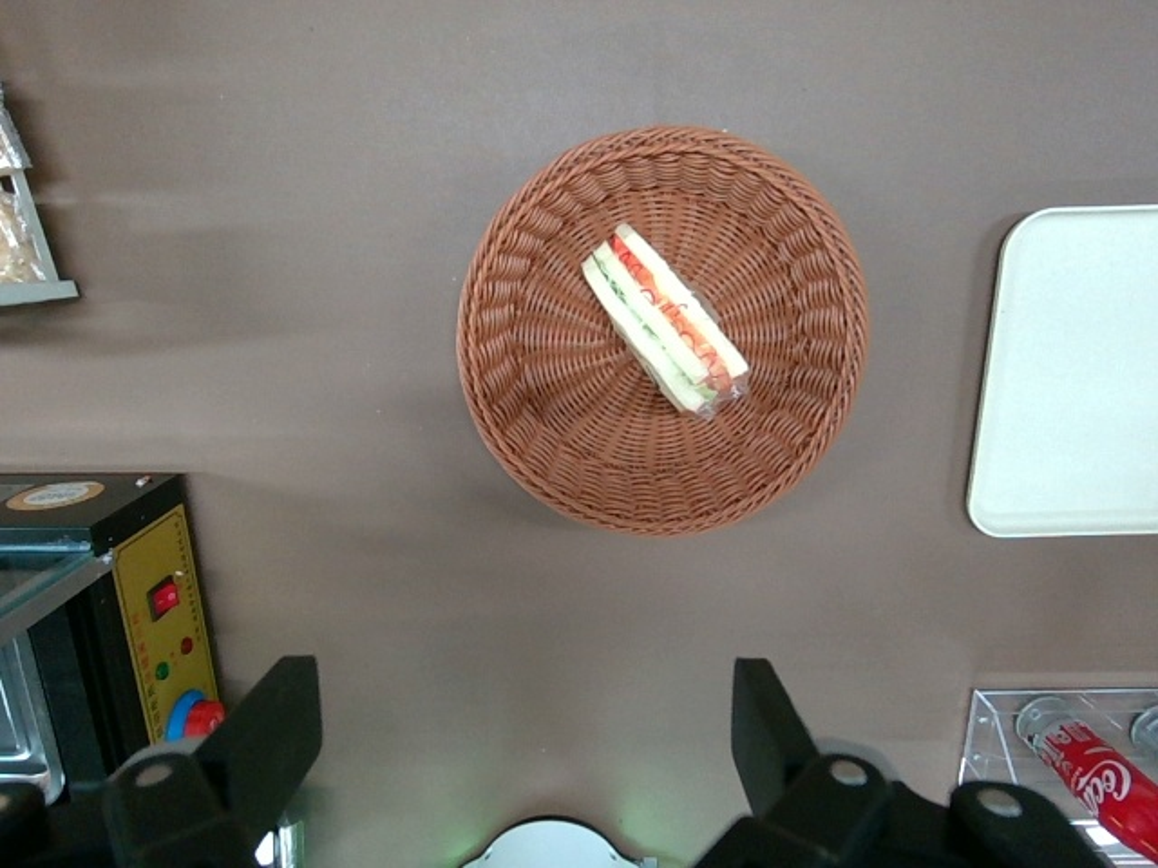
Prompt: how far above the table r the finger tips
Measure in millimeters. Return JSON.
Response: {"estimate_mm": 415}

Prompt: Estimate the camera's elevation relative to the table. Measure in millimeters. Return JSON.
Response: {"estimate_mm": 557}

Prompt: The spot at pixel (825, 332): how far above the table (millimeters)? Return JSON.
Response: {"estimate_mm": 39}

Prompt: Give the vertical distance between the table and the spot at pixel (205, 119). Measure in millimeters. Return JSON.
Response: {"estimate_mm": 0}

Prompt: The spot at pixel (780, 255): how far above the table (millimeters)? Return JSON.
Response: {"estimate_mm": 16}

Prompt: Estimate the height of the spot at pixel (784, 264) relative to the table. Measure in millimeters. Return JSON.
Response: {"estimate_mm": 16}

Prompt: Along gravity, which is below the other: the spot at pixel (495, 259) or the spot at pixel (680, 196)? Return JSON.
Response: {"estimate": "spot at pixel (680, 196)"}

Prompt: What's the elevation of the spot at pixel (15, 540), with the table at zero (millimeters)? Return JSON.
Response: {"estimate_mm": 122}

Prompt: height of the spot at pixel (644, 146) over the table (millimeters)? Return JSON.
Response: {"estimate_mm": 61}

